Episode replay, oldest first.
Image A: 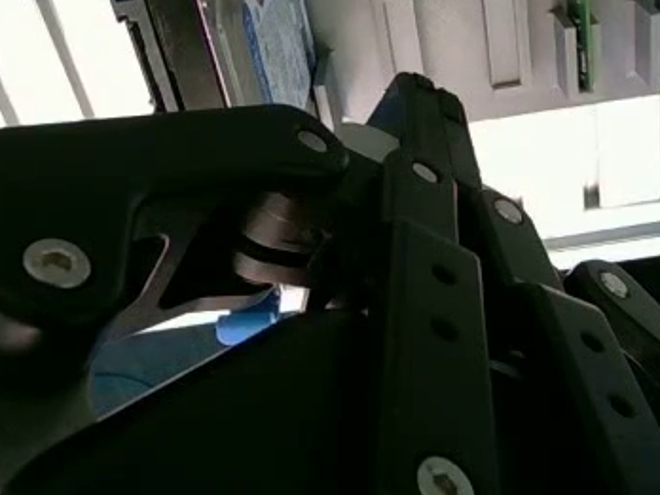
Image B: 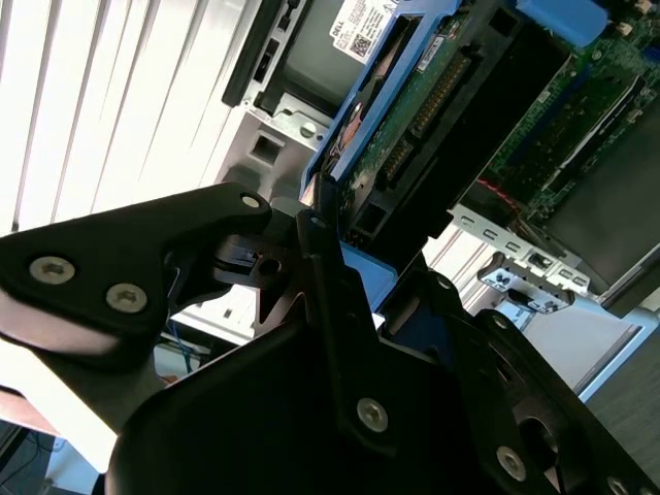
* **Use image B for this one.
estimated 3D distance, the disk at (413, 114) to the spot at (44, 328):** 10.4 cm
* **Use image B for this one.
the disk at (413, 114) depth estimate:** 12.1 cm
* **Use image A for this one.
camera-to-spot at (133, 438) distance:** 7.0 cm
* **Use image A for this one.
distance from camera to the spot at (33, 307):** 7.2 cm
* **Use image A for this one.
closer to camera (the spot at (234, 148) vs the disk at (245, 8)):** the spot at (234, 148)
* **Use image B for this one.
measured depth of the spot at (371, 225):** 13.2 cm
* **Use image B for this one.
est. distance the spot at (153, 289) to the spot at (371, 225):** 7.6 cm
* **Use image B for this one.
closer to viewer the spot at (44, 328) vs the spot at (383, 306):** the spot at (44, 328)
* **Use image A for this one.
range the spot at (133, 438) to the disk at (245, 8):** 16.9 cm
